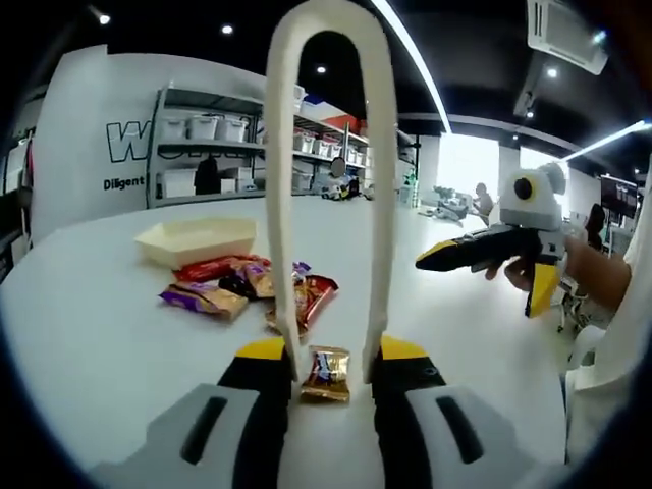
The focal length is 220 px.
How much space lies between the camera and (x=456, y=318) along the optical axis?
0.581 feet

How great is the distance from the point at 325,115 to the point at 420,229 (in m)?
3.747

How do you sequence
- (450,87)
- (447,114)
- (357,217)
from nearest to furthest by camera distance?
1. (357,217)
2. (450,87)
3. (447,114)

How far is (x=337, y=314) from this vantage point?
18.4 centimetres

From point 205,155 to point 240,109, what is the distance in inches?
28.11

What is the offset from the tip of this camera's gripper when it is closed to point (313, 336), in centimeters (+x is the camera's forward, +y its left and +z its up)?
(2.7, 1.0, -1.8)

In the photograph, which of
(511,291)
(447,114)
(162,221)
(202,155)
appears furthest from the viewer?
(447,114)

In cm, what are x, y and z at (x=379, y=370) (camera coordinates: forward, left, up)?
(7.2, -1.9, -4.9)

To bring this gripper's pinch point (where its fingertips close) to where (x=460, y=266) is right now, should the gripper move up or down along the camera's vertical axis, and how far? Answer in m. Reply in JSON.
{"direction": "up", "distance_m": 0.029}

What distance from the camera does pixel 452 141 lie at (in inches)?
163.88

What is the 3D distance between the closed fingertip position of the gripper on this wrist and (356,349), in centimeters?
3.6

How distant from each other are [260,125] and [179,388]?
3.179 metres

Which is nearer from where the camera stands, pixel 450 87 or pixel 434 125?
pixel 450 87

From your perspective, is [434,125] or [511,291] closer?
[511,291]

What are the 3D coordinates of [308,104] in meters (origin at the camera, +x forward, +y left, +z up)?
(2.604, 0.318, 2.021)

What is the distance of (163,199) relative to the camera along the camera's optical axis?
1.505 metres

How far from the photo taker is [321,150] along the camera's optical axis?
2972 millimetres

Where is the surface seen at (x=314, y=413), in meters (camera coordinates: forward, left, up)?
(0.088, 0.008, -0.089)

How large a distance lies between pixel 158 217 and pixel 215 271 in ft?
1.771

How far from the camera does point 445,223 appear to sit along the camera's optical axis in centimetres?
78.5

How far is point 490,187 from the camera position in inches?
150.16

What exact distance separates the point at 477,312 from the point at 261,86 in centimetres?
341.0

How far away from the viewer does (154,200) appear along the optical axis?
1427 mm

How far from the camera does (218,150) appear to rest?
81.92 inches

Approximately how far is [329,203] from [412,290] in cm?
89.2

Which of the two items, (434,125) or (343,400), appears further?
(434,125)

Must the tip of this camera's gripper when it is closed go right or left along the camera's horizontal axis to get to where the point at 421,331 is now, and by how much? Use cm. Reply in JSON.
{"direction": "right", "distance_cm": 8.0}
